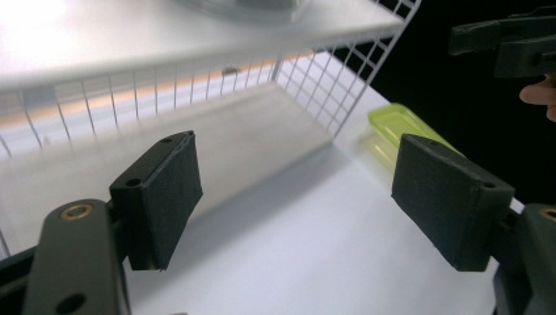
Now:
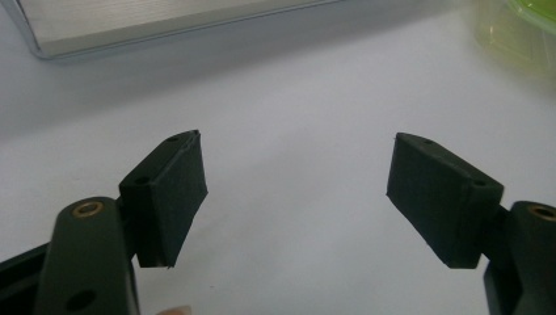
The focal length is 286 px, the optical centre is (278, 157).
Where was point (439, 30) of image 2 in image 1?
[337, 188]
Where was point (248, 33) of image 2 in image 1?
[191, 233]
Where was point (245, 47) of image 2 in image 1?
[189, 248]
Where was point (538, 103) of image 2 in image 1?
[411, 237]
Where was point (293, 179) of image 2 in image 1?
out of view
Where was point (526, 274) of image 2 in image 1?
on the gripper
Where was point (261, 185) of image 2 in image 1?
out of view
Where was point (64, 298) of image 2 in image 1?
on the gripper
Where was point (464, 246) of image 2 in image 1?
on the gripper
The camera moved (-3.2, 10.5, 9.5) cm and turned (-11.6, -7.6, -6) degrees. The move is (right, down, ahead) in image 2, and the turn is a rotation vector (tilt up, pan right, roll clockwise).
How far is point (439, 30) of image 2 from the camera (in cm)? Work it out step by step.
Same point in image 1: (337, 188)
Lens distortion: small
Corrected for the turn = (337, 188) rotated by (11.6, 7.6, 6) degrees = (377, 138)
Shift in y = 138 − 30 = 108 px
Pixels from centre = 138 − 157 = -19 px
Depth = (focal length × move down − pixels from centre × move ahead) ÷ shift = (286 × 10.5 − (-19) × 9.5) ÷ 108 = (3003 − (-180.5)) ÷ 108 = 3183.5 ÷ 108 = 29.5 cm
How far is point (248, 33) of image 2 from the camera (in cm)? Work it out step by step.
Same point in image 1: (191, 233)
Lens distortion: small
Corrected for the turn = (191, 233) rotated by (11.6, 7.6, 6) degrees = (229, 165)
Shift in y = 165 − 33 = 132 px
Pixels from centre = 165 − 157 = 8 px
Depth = (focal length × move down − pixels from centre × move ahead) ÷ shift = (286 × 10.5 − 8 × 9.5) ÷ 132 = (3003 − 76) ÷ 132 = 2927 ÷ 132 = 22.2 cm
